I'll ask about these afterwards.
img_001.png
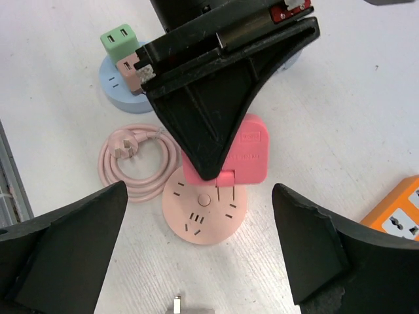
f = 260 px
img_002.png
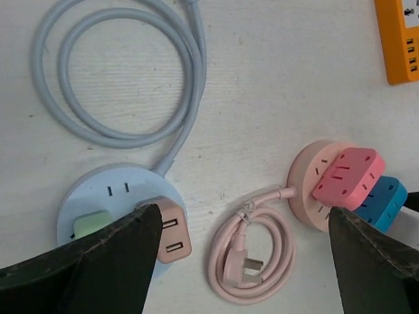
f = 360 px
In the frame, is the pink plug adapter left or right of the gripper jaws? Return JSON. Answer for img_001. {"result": "left"}
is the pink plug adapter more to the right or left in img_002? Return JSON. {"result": "right"}
